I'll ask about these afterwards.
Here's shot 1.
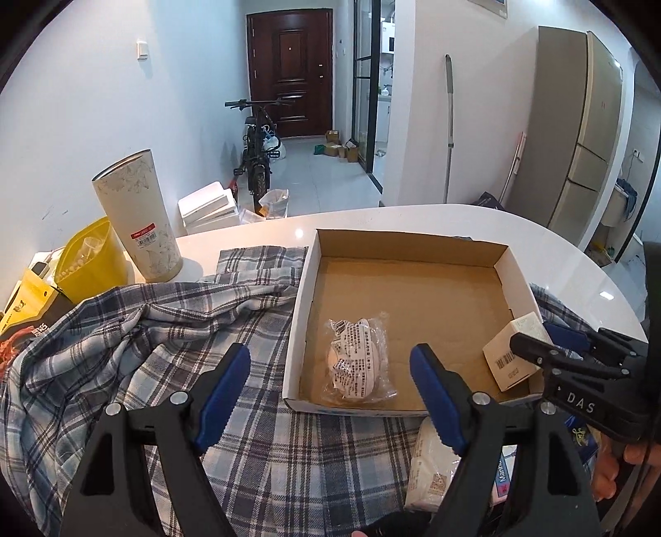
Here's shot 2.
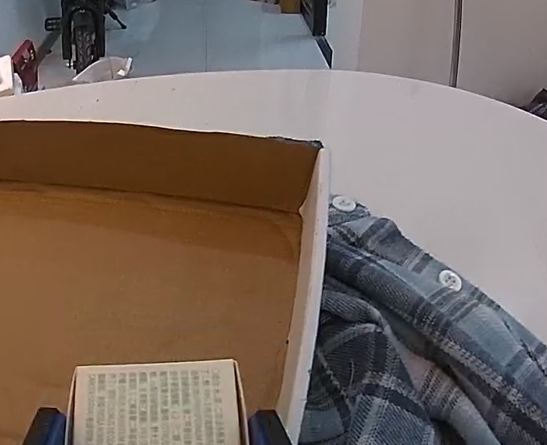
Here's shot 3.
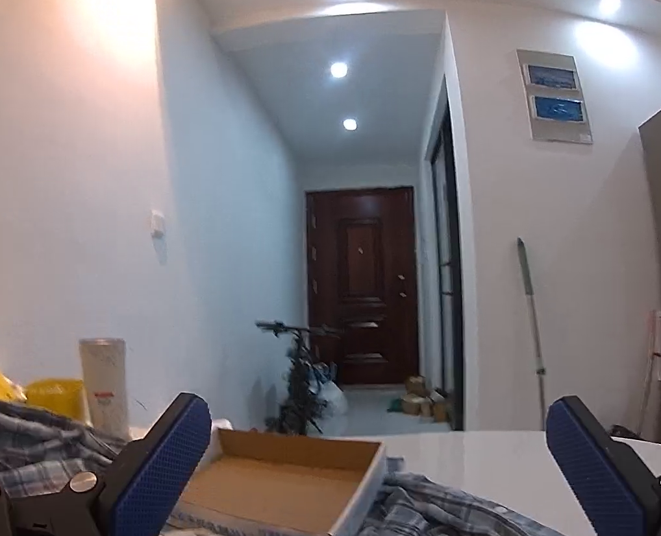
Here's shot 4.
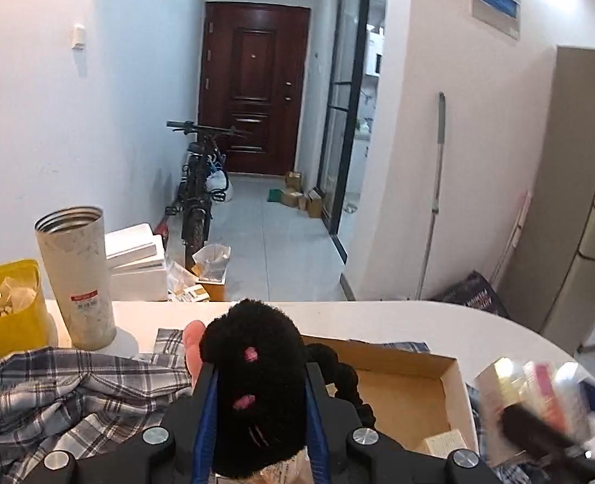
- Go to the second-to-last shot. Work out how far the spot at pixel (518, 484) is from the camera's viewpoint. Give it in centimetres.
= 37.5
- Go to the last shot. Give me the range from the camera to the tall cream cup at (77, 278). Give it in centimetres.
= 30.4
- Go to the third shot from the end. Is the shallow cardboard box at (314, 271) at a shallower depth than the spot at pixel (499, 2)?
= Yes
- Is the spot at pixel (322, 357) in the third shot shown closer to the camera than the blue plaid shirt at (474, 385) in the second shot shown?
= No
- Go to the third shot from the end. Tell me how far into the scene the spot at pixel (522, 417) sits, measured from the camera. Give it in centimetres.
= 14.4
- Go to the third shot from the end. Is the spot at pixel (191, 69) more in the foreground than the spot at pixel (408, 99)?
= No
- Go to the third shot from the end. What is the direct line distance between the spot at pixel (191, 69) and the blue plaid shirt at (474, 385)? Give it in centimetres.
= 206.6
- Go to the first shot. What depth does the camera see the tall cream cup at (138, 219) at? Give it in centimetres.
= 22.1
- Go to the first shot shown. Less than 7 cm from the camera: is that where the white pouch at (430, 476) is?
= No
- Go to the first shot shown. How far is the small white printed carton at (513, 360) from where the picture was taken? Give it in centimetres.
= 16.5
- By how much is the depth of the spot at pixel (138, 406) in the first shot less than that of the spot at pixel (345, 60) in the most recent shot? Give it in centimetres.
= 226.5
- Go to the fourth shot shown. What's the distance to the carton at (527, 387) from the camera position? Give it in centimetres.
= 13.0
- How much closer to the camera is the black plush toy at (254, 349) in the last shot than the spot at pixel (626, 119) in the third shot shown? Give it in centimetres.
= 137.0
